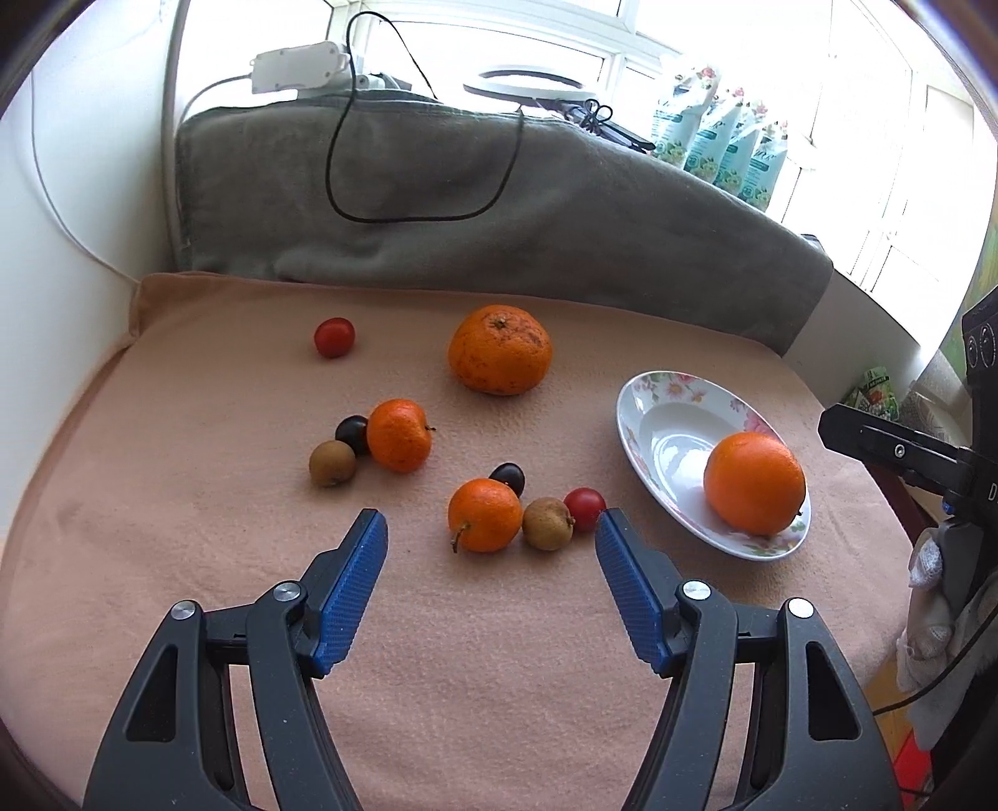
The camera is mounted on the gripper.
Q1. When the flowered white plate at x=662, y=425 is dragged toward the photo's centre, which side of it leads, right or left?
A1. left

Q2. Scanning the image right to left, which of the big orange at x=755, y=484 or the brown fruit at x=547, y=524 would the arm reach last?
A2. the brown fruit

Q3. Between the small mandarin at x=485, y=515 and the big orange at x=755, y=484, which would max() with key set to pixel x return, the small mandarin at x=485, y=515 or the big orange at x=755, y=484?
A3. the big orange

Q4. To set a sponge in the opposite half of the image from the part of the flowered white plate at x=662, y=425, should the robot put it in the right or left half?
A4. left

